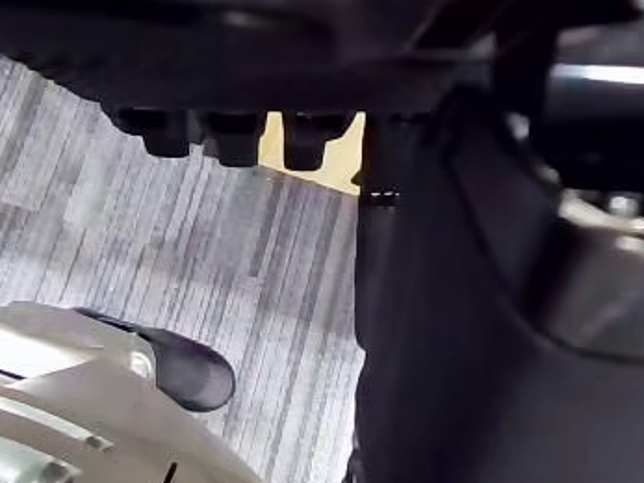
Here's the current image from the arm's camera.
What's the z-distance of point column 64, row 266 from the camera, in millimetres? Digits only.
578
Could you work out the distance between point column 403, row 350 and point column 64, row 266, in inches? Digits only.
23.0
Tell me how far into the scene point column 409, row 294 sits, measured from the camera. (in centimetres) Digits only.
6.7
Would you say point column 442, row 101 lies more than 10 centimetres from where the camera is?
no
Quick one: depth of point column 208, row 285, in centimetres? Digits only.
61.8
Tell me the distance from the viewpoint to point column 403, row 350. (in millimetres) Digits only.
69
